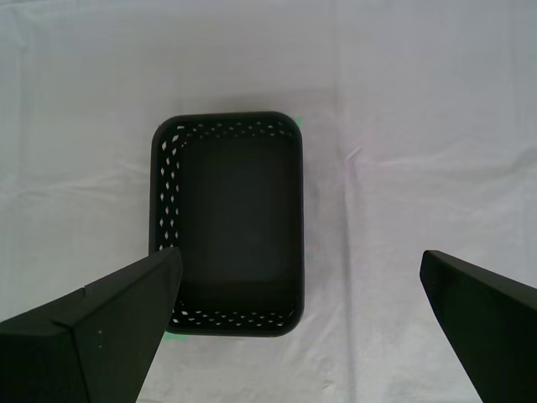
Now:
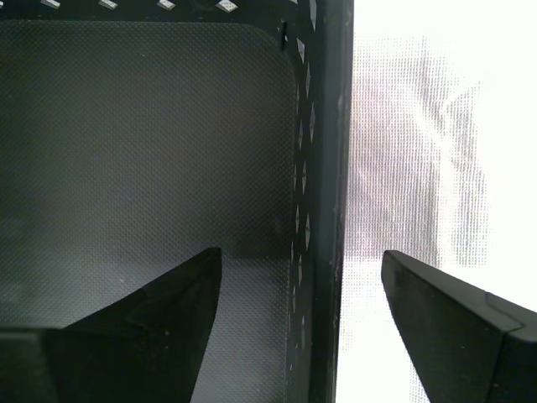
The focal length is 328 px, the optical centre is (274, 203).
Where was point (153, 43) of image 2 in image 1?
[247, 145]
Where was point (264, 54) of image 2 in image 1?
[284, 147]
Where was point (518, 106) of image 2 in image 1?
[370, 159]
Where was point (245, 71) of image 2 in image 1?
[278, 153]
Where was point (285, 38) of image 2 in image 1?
[290, 143]
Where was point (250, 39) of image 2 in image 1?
[279, 142]
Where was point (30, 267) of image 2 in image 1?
[204, 223]
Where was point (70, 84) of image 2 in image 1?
[220, 160]
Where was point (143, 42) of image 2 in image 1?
[244, 145]
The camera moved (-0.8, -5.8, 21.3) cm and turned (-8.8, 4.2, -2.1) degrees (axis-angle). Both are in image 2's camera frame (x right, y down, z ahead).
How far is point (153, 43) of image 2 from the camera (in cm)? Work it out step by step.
Same point in image 1: (247, 145)
Lens distortion: small
Without the rotation = (247, 145) rotated by (8.8, -4.2, 2.1) degrees = (224, 89)
Parallax in x = 224 - 153 = 71 px
Pixels from centre = 224 - 274 = -50 px
Depth = (focal length × move right - pixels from centre × move ahead) / parallax = (328 × (-0.8) - (-50) × 21.3) / 71 = (-262.4 - (-1065)) / 71 = 802.6 / 71 = 11.3 cm
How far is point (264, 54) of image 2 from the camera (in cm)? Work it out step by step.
Same point in image 1: (284, 147)
Lens distortion: small
Without the rotation = (284, 147) rotated by (8.8, -4.2, 2.1) degrees = (263, 93)
Parallax in y = 93 - 54 = 39 px
Pixels from centre = 93 - 203 = -110 px
Depth = (focal length × move down - pixels from centre × move ahead) / parallax = (328 × (-5.8) - (-110) × 21.3) / 39 = (-1902.4 - (-2343)) / 39 = 440.6 / 39 = 11.3 cm
